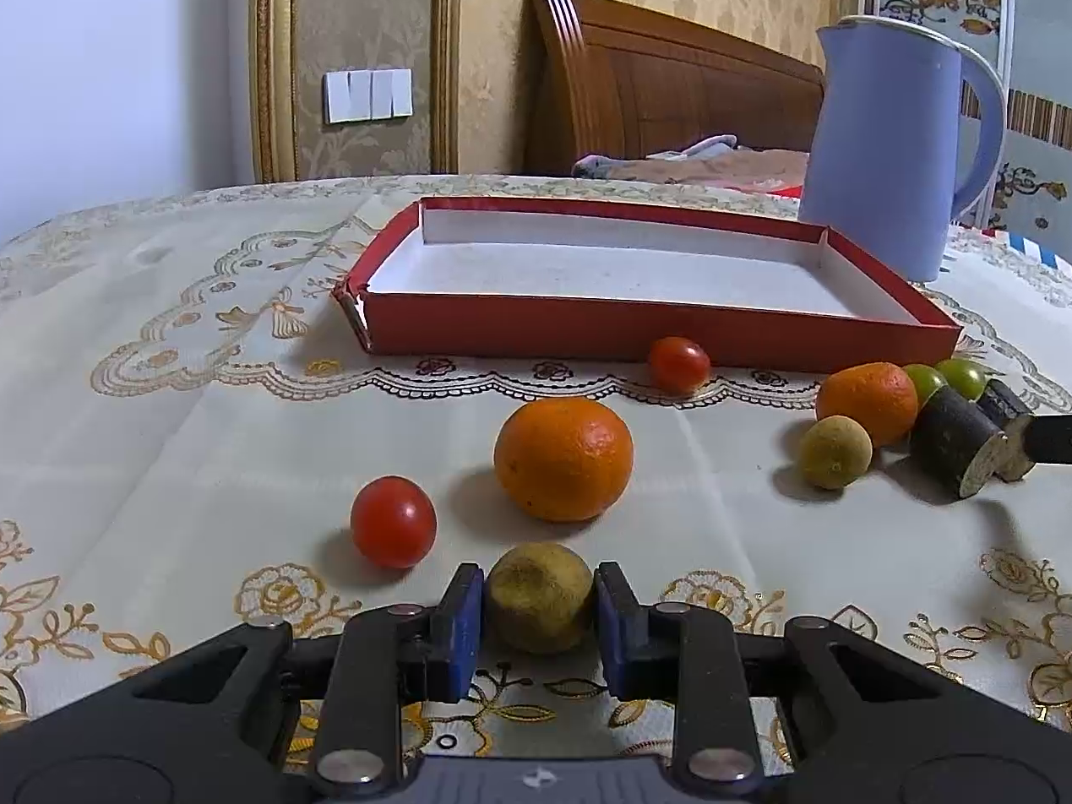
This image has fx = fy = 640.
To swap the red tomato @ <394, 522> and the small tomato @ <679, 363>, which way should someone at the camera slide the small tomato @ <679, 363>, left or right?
left
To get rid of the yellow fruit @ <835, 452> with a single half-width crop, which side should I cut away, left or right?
right
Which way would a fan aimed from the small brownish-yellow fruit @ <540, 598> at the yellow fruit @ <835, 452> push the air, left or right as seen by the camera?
right
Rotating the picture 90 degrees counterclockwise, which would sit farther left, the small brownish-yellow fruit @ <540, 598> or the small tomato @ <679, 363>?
the small tomato
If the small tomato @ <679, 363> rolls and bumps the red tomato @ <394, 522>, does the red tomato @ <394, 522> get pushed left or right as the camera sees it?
left
